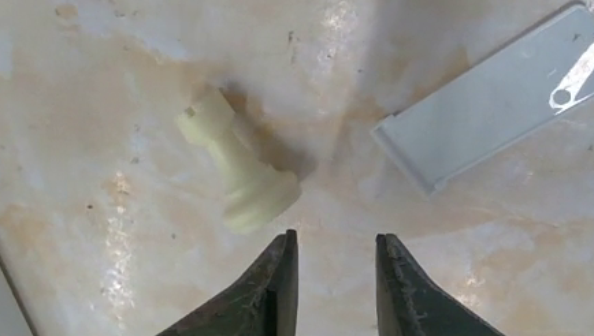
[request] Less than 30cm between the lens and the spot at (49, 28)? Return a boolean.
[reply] True
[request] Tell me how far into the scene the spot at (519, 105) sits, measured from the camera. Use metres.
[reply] ~0.148m
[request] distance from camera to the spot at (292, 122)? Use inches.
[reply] ~6.6in
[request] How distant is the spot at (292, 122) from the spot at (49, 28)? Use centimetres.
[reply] ~7.4cm
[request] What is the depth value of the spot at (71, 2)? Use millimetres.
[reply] ~168mm
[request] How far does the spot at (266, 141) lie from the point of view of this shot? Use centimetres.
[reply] ~17.5cm
